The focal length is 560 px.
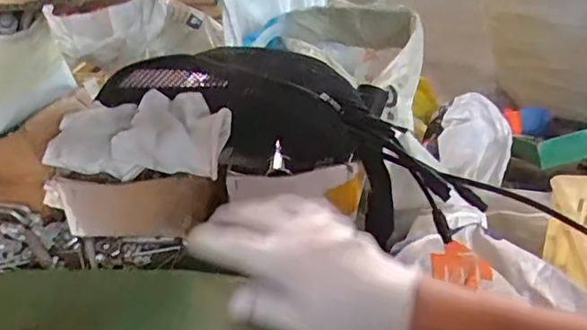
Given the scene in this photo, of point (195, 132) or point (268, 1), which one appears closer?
point (195, 132)

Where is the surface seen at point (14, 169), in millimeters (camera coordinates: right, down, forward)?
(-259, 5, 521)

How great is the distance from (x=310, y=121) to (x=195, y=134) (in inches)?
4.22

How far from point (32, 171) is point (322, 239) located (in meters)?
0.309

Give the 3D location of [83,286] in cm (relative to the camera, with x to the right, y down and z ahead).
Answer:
(-17.6, 10.1, 46.7)

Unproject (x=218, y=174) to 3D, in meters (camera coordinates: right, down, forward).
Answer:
(-0.068, 0.009, 0.506)

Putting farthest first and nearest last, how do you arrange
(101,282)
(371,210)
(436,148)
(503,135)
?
1. (503,135)
2. (436,148)
3. (371,210)
4. (101,282)

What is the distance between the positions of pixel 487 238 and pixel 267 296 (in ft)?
1.179

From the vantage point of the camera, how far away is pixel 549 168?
1.161m

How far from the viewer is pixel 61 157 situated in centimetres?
50.6

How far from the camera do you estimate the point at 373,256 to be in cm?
36.6

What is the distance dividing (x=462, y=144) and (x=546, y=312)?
735 millimetres

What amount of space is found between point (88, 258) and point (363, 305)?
0.279 m

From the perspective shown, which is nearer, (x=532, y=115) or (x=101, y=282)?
(x=101, y=282)

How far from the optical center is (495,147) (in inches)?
45.41

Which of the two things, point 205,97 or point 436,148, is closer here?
point 205,97

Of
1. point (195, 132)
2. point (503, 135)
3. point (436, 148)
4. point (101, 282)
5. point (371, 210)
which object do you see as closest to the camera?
point (101, 282)

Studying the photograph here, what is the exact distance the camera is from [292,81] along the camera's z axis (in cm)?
52.6

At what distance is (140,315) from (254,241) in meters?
0.124

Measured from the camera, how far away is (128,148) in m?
0.505

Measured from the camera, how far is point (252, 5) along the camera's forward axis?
1.105 meters

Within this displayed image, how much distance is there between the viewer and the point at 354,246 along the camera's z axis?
36.7 cm

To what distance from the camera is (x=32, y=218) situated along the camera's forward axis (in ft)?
1.772
